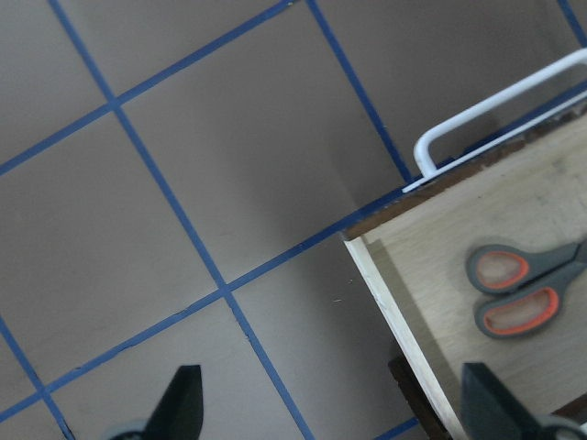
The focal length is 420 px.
| left-right and up-down from the gripper's centerline to the handle at (498, 96) | right: 14 centimetres; up: 14 centimetres |
| the scissors at (528, 283) side relative to gripper (left/right) | right |
| the scissors at (528, 283) forward offset from fingertips along the tool axis | 19 centimetres |
| the handle at (498, 96) depth value | 33 centimetres |
